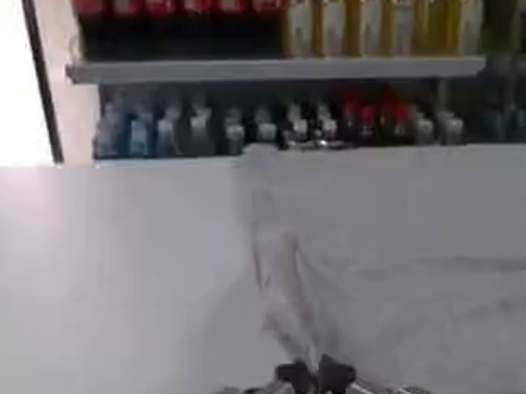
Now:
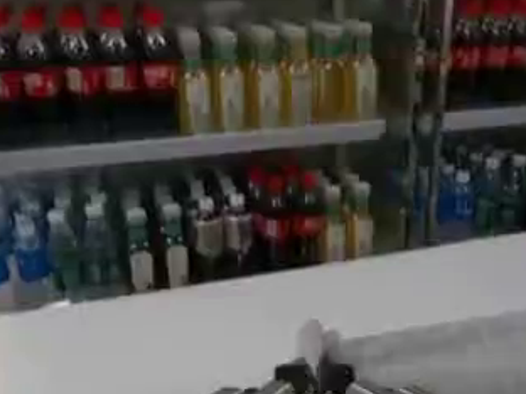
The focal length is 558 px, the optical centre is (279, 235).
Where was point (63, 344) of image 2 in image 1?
[147, 184]
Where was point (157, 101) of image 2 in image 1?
[263, 24]
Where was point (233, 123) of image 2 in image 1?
[333, 50]
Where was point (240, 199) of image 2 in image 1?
[333, 125]
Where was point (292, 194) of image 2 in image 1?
[384, 124]
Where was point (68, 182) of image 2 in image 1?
[179, 97]
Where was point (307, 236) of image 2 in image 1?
hidden
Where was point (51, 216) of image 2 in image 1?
[161, 125]
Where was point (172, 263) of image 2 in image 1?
hidden
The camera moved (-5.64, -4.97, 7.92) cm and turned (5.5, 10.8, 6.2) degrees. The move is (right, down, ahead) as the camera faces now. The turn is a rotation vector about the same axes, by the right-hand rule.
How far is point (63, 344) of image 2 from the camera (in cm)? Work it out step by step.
Same point in image 1: (147, 184)
Lens distortion: small
Without the rotation = (147, 184) rotated by (-5.5, -10.8, -6.2) degrees = (28, 258)
Parallax in y = 258 - 344 = -86 px
Pixels from centre = 258 - 235 = 23 px
Depth = (focal length * move down - pixels from centre * move ahead) / parallax = (558 * (-4.97) - 23 * 7.92) / (-86) = (-2773.26 - 182.16) / (-86) = -2955.42 / (-86) = 34.4 cm
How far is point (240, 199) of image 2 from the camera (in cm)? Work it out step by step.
Same point in image 1: (333, 125)
Lens distortion: small
Without the rotation = (333, 125) rotated by (-5.5, -10.8, -6.2) degrees = (218, 180)
Parallax in x = 218 - 240 = -22 px
Pixels from centre = 218 - 279 = -61 px
Depth = (focal length * move right - pixels from centre * move ahead) / parallax = (558 * (-5.64) - (-61) * 7.92) / (-22) = (-3147.12 - (-483.12)) / (-22) = -2664 / (-22) = 121.1 cm
